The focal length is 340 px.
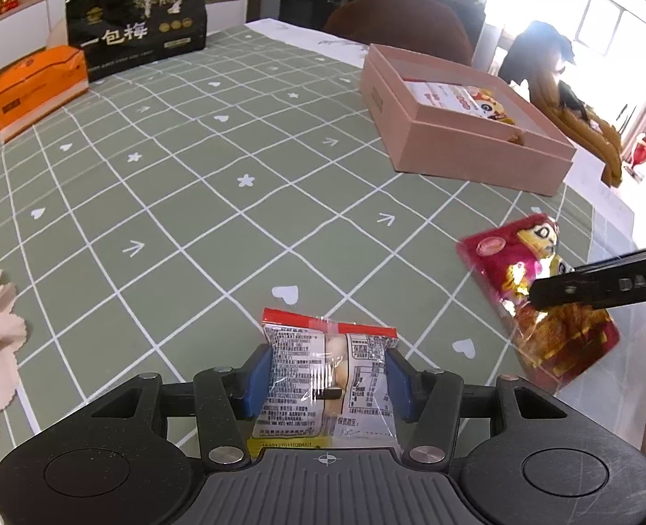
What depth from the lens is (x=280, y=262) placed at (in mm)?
204

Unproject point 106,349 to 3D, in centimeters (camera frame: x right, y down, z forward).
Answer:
(-11.6, 4.5, 15.1)

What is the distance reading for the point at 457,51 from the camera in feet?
2.726

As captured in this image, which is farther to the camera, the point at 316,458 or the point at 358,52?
the point at 358,52

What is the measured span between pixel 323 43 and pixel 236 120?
1.208 ft

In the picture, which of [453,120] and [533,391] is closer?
[533,391]

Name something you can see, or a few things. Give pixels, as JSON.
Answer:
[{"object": "clear-wrapped snack", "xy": [329, 378]}]

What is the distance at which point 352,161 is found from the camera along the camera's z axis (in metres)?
0.286

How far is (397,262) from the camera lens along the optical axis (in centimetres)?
21.7

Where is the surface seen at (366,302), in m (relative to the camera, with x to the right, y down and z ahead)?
(0.025, 0.023, 0.194)

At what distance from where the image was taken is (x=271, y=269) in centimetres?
20.0

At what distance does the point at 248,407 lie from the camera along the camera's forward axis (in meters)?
0.092

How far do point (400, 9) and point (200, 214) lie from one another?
3.504 feet

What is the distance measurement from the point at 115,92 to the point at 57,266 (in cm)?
29.5

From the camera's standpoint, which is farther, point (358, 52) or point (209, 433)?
point (358, 52)

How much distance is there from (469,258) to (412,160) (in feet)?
0.336

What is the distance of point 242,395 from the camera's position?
9.2cm

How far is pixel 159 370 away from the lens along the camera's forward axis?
0.150 meters
